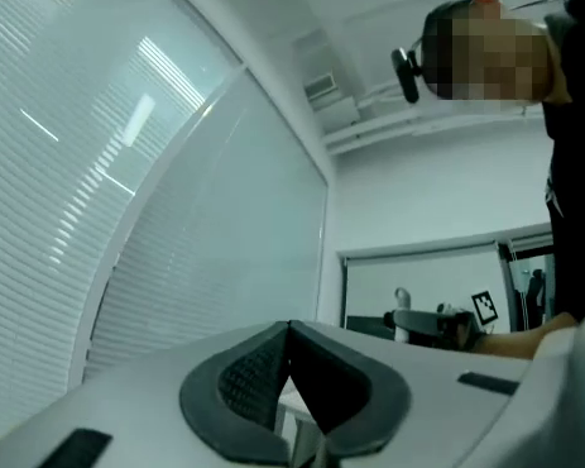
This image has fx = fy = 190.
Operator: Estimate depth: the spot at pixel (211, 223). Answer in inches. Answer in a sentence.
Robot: The range from the camera to the spot at pixel (211, 223) is 26.3 in.
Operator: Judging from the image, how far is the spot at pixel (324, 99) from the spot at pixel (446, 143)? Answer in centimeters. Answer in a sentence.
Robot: The spot at pixel (324, 99) and the spot at pixel (446, 143) are 127.6 cm apart.
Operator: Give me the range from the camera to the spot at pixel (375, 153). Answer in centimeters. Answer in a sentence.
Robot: From where the picture was taken, the spot at pixel (375, 153) is about 189.3 cm away.
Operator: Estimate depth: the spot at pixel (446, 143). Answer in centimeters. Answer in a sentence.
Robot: The spot at pixel (446, 143) is at a depth of 146.7 cm.
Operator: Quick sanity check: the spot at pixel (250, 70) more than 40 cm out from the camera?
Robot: yes
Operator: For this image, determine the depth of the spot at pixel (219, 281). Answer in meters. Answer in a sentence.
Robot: The z-distance from the camera to the spot at pixel (219, 281) is 0.663 m.
